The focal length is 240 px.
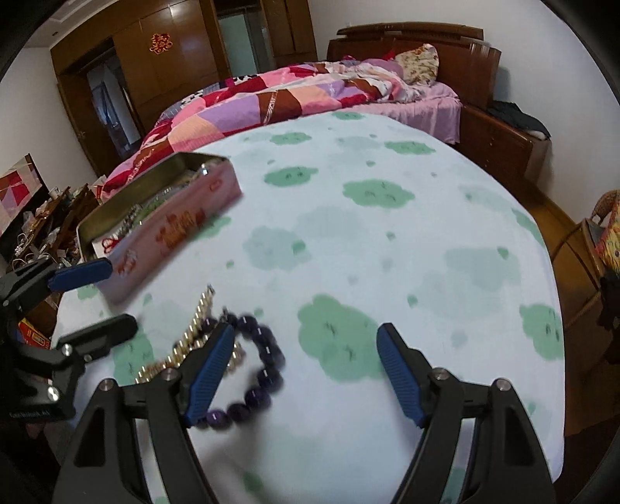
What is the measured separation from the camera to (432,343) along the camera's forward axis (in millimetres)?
122

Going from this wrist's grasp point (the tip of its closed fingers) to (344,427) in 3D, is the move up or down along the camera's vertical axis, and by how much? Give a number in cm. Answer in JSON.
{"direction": "down", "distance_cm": 4.8}

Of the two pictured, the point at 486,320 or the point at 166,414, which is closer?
the point at 166,414

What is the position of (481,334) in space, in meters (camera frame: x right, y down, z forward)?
(0.113, 0.044, 0.114)

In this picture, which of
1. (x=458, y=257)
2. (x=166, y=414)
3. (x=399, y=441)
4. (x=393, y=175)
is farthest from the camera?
(x=393, y=175)

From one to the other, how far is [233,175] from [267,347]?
19.8 centimetres

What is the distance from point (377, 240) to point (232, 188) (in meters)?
0.173

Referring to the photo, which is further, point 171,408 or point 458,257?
point 458,257

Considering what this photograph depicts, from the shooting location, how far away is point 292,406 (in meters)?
0.115

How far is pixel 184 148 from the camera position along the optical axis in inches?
30.26

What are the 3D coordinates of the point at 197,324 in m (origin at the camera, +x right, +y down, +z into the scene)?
(-0.073, 0.041, 0.149)

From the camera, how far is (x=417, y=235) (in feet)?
0.587

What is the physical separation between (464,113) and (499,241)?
1474 mm

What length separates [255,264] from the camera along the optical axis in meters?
0.192

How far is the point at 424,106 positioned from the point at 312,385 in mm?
1407

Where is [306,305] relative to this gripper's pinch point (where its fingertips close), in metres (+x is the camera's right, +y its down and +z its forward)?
(0.001, -0.009, 0.030)

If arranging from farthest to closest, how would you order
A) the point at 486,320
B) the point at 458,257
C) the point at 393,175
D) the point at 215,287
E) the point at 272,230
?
the point at 393,175 → the point at 272,230 → the point at 215,287 → the point at 458,257 → the point at 486,320

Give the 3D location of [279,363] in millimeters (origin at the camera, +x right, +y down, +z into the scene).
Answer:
(-14, 59, 134)

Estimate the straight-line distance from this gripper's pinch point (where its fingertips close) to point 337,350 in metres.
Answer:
0.025

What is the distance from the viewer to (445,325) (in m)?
0.127

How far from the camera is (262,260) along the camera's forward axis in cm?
19.2

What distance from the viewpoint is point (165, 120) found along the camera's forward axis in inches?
50.09

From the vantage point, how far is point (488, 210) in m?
0.176

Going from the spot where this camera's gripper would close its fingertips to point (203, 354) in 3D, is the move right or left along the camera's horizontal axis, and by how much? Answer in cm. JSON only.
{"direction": "left", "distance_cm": 4.2}

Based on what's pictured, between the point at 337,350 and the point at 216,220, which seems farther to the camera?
the point at 216,220

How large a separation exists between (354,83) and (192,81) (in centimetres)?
255.1

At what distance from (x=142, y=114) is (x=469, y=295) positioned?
143.66 inches
